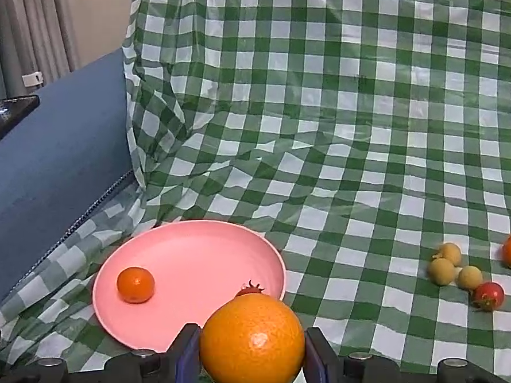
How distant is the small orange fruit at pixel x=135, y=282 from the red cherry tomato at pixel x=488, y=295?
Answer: 0.357 m
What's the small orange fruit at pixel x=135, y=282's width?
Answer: 0.039 m
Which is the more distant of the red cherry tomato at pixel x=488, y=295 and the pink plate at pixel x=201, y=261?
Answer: the pink plate
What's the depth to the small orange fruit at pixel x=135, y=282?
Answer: 0.417 m
